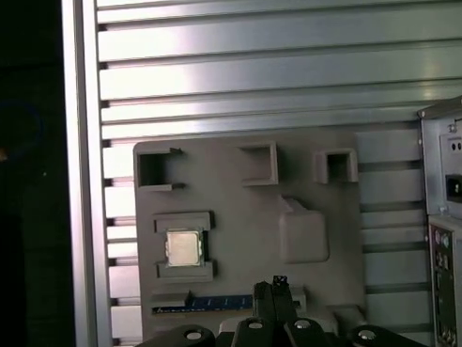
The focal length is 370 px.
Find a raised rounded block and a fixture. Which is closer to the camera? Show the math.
Raised rounded block: at (304, 232), depth ≈ 22.1 cm
Fixture: at (251, 232), depth ≈ 36.1 cm
Comparison: 22.1 < 36.1
Closer to the camera: raised rounded block
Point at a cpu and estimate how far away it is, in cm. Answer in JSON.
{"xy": [184, 247], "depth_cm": 34.9}
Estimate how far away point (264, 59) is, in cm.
37.3
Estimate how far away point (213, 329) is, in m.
0.356
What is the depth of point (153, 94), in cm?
37.6
